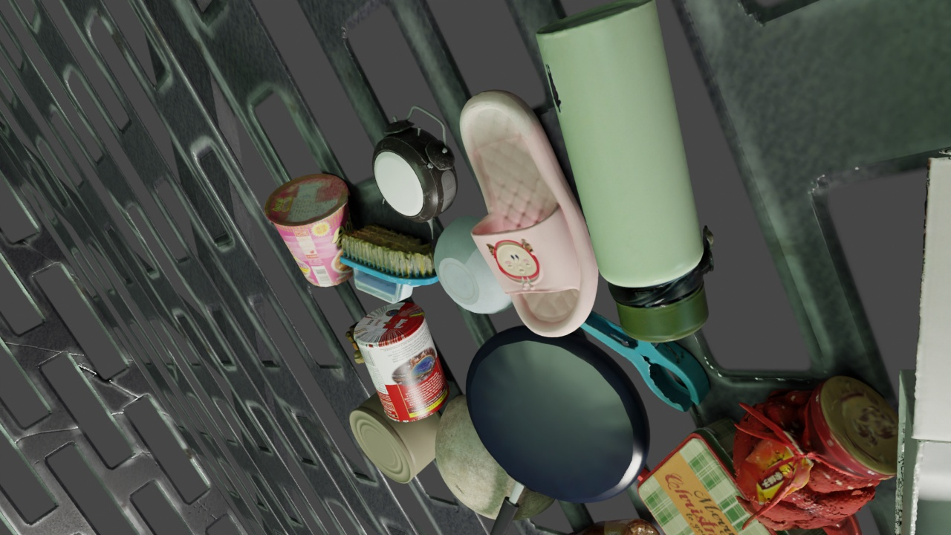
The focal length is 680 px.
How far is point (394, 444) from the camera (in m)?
0.917
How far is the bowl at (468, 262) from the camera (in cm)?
67.7
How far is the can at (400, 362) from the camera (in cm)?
82.3
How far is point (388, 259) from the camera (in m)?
0.727
